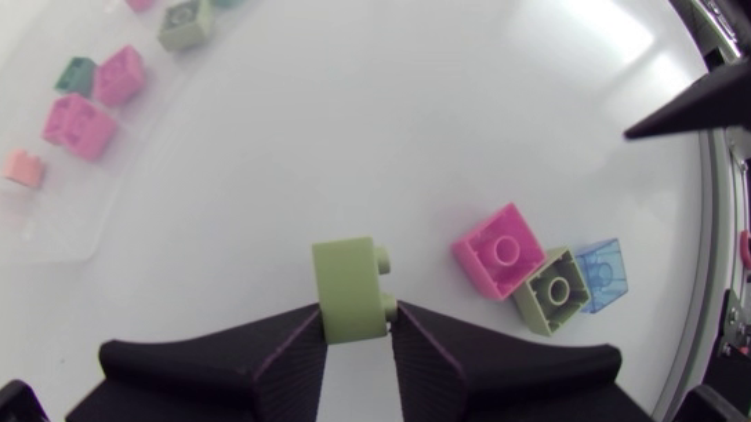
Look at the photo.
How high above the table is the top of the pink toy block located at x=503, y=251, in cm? 2.3 centimetres
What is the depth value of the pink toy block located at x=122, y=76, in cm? 13.8 centimetres
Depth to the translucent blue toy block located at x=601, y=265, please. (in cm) 12.5 centimetres
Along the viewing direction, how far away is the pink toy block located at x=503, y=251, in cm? 13.1 centimetres
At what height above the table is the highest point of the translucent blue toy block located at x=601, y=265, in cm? 2.2 centimetres
